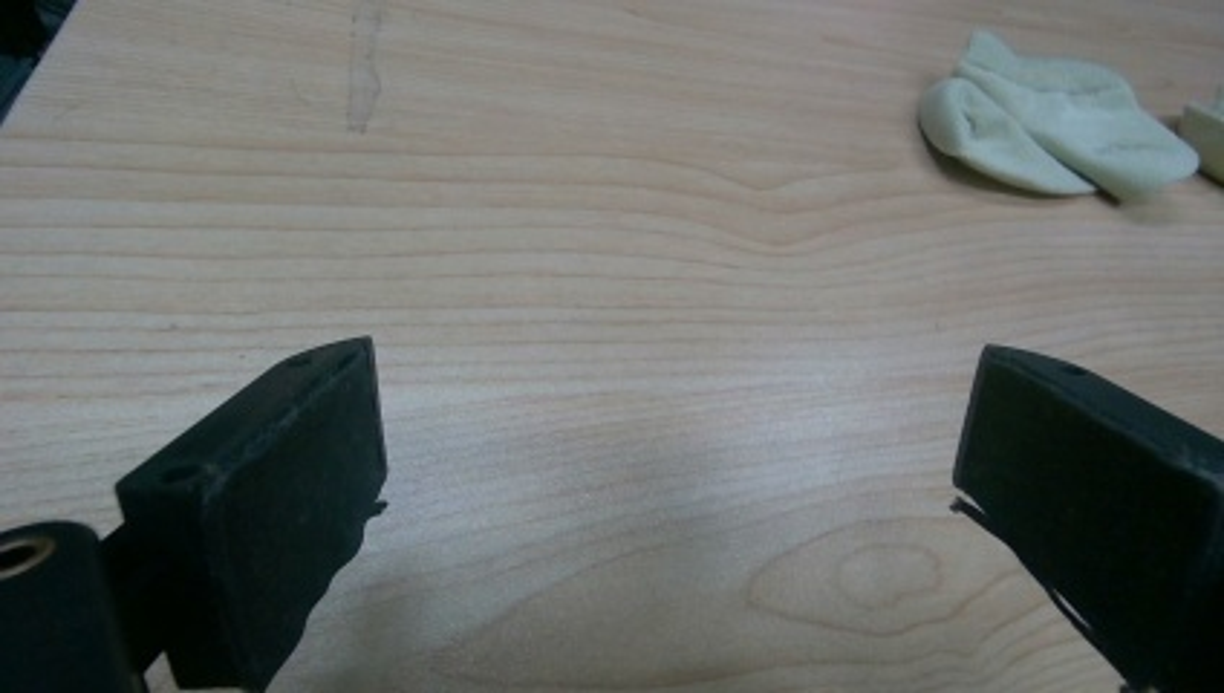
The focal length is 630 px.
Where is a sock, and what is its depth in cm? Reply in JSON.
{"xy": [971, 128], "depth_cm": 24.0}
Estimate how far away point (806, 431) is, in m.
0.146
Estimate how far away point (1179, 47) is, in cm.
37.8
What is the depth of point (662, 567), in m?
0.120
